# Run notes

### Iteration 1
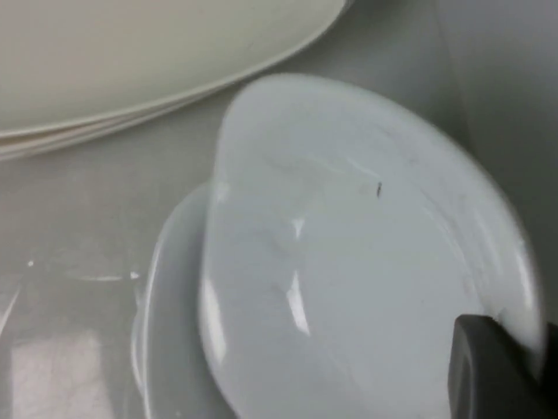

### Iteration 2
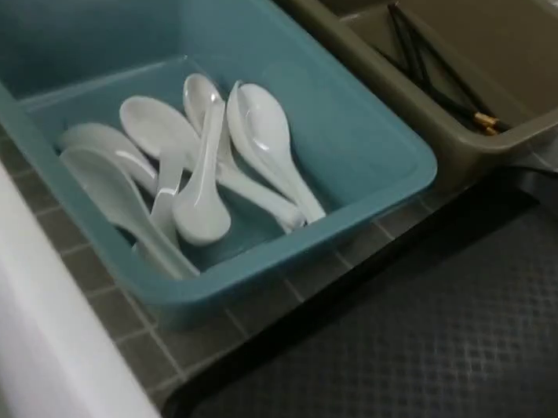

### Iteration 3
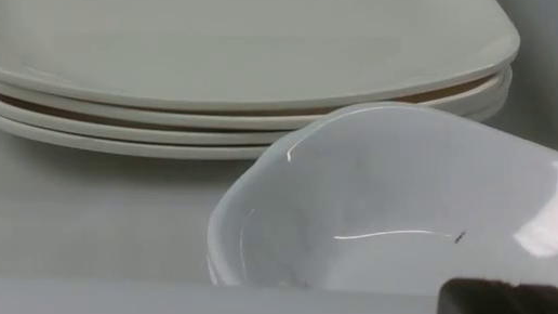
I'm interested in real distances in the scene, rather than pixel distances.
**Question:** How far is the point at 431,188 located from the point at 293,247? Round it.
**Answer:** 5 centimeters

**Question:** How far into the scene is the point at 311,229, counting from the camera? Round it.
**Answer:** 30 centimeters

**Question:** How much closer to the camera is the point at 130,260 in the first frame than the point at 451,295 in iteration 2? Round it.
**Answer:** 24 centimeters

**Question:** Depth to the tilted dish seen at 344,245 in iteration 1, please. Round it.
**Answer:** 17 centimeters

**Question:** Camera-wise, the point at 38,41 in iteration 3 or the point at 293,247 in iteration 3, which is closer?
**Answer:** the point at 293,247 in iteration 3

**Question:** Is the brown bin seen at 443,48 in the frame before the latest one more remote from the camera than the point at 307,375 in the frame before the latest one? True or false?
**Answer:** true

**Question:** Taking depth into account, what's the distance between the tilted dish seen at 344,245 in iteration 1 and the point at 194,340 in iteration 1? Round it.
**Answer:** 8 centimeters

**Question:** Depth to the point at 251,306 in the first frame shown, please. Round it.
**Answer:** 20 centimeters

